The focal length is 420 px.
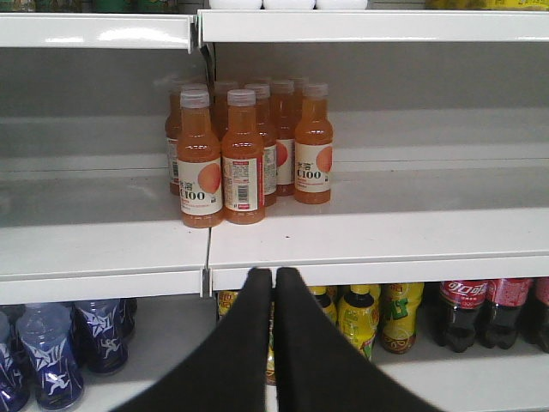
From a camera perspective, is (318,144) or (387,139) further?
(387,139)

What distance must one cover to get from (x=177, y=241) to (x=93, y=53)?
392 mm

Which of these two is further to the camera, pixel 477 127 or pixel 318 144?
pixel 477 127

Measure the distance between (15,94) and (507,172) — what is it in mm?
956

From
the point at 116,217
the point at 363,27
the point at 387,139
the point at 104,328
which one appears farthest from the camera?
the point at 387,139

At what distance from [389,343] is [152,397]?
2.677 feet

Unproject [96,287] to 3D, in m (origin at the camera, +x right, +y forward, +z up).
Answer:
(-0.217, 0.530, -0.117)

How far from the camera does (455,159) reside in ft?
2.93

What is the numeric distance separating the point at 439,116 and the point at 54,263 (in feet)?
2.39

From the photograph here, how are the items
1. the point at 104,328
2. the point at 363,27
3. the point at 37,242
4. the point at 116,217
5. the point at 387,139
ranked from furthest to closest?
the point at 387,139, the point at 104,328, the point at 116,217, the point at 37,242, the point at 363,27

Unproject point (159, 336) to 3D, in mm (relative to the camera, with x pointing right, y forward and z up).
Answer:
(-224, 853, -286)

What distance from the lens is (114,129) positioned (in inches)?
31.83

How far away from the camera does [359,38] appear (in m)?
0.44

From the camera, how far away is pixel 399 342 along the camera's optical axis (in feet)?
2.60

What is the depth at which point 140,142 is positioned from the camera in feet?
2.70

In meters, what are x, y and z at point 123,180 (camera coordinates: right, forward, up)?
(-0.285, 0.820, 0.023)

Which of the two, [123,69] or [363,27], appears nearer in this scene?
[363,27]

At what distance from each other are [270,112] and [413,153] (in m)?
0.35

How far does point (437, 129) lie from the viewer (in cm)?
86.8

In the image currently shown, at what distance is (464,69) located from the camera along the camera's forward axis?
32.58 inches

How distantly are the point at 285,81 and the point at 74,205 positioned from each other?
407 millimetres

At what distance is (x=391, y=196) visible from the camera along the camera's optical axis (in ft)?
2.49

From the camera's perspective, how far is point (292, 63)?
2.619ft
